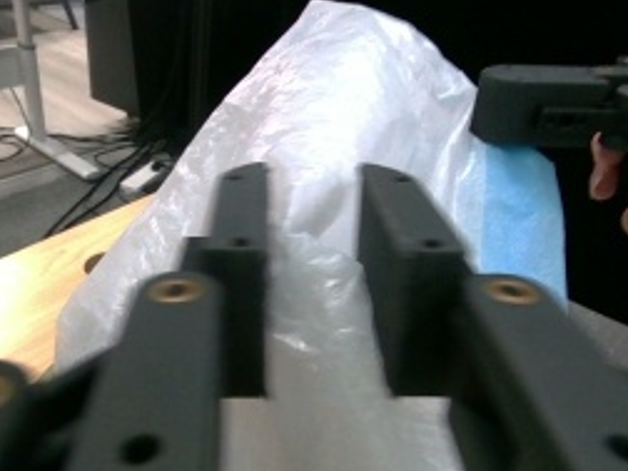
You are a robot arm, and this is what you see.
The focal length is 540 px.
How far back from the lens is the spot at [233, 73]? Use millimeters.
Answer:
1655
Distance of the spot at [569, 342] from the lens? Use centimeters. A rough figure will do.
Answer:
7
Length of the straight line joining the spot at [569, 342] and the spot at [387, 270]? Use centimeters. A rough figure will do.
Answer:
3
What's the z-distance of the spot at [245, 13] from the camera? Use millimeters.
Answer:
1580
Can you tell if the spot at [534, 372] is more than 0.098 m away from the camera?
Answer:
Nope.
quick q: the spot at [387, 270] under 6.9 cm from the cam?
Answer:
Nope.
